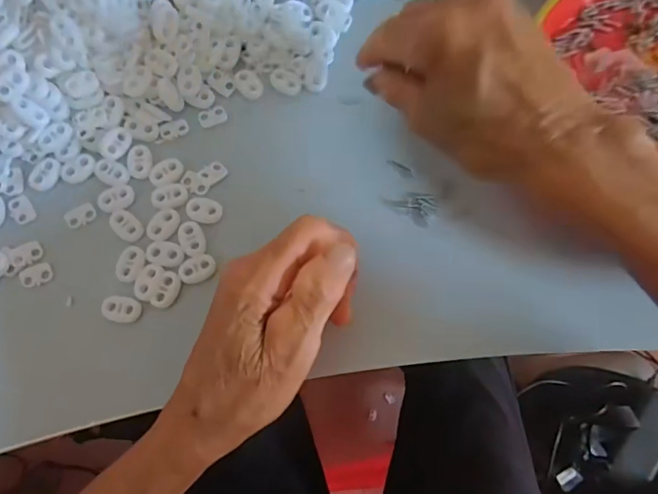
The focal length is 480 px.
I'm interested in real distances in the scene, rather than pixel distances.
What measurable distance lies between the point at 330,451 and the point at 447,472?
27.34 inches

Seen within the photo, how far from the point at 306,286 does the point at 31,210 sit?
0.624 ft

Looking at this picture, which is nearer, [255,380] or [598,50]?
[255,380]

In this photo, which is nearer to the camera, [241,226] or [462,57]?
[462,57]

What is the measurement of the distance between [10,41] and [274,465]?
42.2 cm

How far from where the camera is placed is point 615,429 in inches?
24.99

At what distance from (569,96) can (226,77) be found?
20.2 cm

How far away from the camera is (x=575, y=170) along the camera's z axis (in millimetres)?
208

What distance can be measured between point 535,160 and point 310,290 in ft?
0.37

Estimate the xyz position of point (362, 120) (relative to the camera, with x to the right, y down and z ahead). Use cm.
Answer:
(2.2, -8.3, 31.8)

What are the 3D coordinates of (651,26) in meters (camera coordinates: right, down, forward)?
(0.218, -0.150, 0.343)

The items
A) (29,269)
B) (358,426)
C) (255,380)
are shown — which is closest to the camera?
(255,380)

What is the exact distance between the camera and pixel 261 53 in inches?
12.60

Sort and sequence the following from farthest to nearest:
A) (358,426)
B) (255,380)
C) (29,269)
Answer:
1. (358,426)
2. (29,269)
3. (255,380)

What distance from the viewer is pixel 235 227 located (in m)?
0.29

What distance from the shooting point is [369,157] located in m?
0.32

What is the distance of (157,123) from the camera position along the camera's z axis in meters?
0.30

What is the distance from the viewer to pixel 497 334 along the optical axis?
0.29 meters

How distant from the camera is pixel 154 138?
30.0 centimetres

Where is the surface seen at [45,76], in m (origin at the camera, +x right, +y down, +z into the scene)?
(-0.170, -0.102, 0.275)

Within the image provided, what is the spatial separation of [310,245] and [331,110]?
4.91 inches

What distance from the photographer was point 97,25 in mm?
276

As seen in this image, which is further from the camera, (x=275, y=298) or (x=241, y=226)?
(x=241, y=226)
